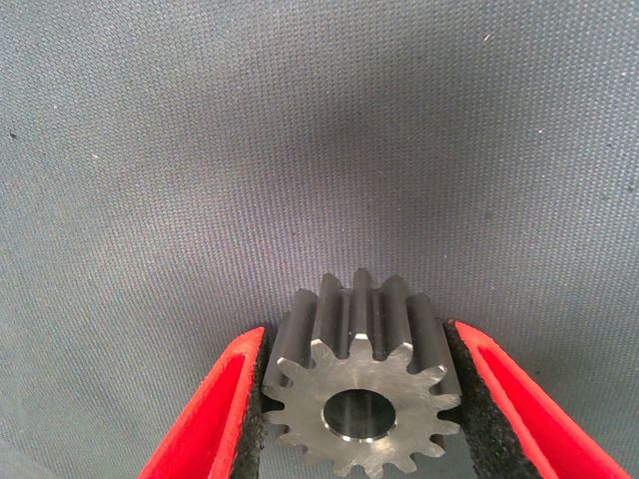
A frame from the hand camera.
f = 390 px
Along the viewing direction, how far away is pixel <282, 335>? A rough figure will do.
8 cm

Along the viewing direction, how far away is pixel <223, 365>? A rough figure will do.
8 cm

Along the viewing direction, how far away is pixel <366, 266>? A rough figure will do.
9 cm

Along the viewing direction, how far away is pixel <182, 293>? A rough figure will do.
10 cm

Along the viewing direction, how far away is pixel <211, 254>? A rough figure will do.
9 cm

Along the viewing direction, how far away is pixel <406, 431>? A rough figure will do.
8 cm

